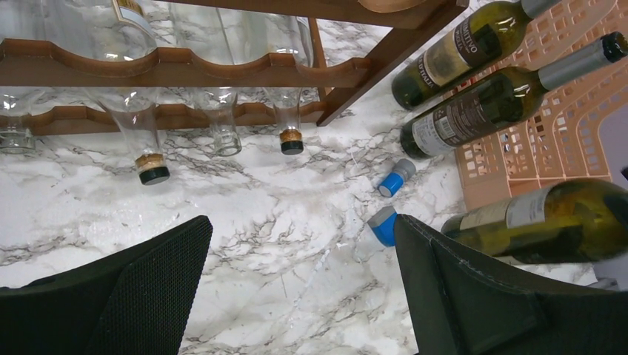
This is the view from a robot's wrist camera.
From the camera's view, the space between the wine bottle seen at (x=561, y=223) and the small blue plastic cap seen at (x=391, y=184) lies on which side of the small blue plastic cap seen at (x=391, y=184), left or right?
=> right
From the middle of the image, which direction, right or left, should a sideways sweep go so that it reaches the border having never met the wine bottle seen at (x=561, y=223)?
=> left
Would a stick that only spans the distance from the camera to the wine bottle seen at (x=561, y=223) be long enough to touch the small blue plastic cap seen at (x=391, y=184) from the camera?
=> no
Advising a photographer using on-camera flash on two matching objects: which risks being underexposed, the wine bottle seen at (x=561, y=223) or the small blue plastic cap seen at (x=391, y=184)?
=> the small blue plastic cap
For the quickest grab of the rack seen at (x=38, y=64), should the gripper parked at the right or left edge of the picture be used?
=> left
